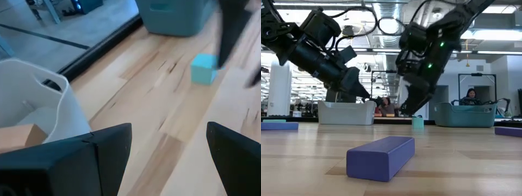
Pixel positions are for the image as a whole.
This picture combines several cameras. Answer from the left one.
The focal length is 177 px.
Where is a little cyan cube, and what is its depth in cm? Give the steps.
Location: (203, 69)
Endpoints: (204, 53), (204, 84)
Size in the image = 84 - 53 = 31 px
Physical size: about 4.4 cm
Depth = focal length * physical size / size in the image = 177 * 4.4 / 31 = 25.1 cm
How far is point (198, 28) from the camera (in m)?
0.34
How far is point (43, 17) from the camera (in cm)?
309.2
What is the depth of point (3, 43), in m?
2.28
